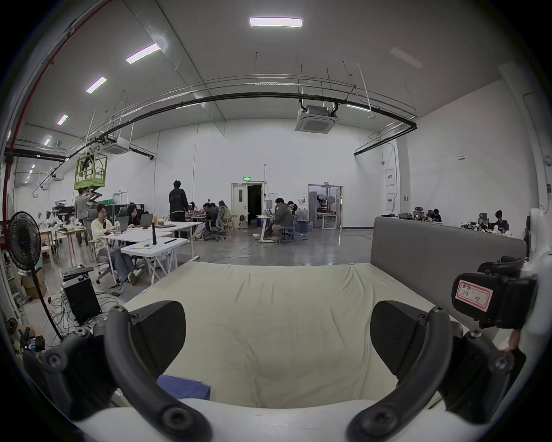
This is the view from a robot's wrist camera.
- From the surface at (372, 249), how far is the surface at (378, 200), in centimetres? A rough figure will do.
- 736 centimetres
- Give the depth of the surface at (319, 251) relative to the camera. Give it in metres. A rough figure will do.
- 3.91 metres
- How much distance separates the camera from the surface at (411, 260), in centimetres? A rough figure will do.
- 94 centimetres
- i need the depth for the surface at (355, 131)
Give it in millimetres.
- 7027 millimetres
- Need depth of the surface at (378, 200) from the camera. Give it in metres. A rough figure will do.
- 7.39 metres
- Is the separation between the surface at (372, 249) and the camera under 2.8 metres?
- yes
